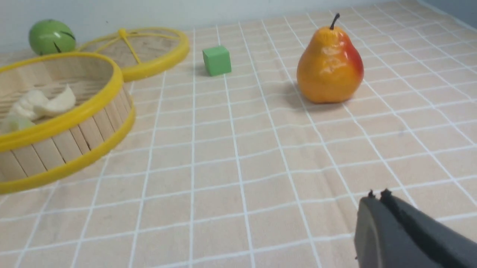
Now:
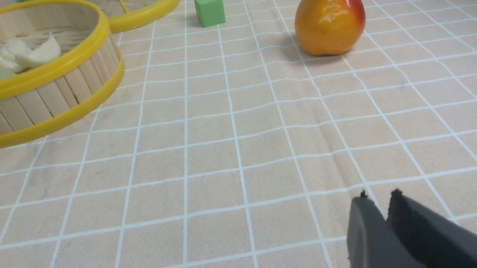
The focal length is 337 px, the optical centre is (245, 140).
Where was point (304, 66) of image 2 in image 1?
[306, 113]
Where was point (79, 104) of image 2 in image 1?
[90, 150]
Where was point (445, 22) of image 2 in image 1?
[440, 71]
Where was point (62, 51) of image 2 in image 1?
[77, 100]
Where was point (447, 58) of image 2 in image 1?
[443, 106]
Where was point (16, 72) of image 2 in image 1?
[33, 120]
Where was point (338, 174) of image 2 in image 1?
[342, 219]
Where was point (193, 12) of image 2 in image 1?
[202, 63]
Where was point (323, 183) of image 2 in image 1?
[327, 229]
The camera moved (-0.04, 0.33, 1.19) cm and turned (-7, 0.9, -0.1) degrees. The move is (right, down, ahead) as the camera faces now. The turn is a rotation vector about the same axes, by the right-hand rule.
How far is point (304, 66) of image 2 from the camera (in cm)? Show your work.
In image 1: (306, 113)
Lens distortion: small
Without the rotation = (306, 113) rotated by (7, -0.9, 0.1) degrees = (302, 71)
Parallax in y = 71 - 66 = 5 px, too small to triangulate
Depth ≈ 39.8 cm
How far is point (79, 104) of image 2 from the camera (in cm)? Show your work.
In image 1: (90, 150)
Lens distortion: small
Without the rotation = (90, 150) rotated by (7, -0.9, 0.1) degrees = (83, 108)
Parallax in x = 83 - 79 = 4 px, too small to triangulate
Depth ≈ 35.7 cm
